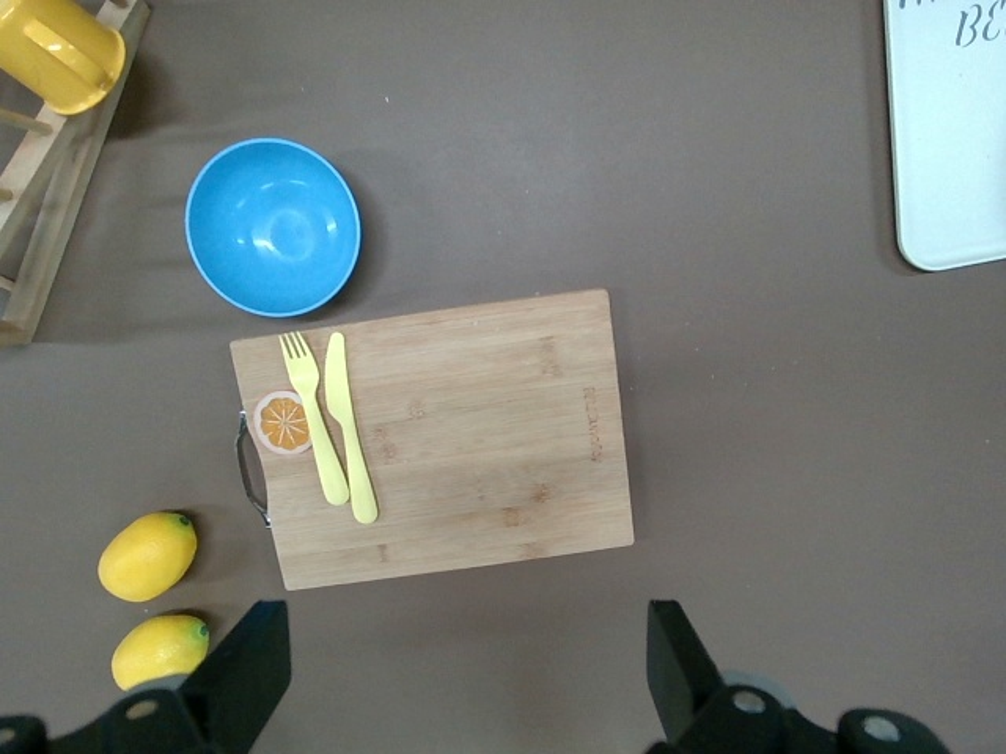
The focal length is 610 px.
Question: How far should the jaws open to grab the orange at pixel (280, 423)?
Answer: 47 millimetres.

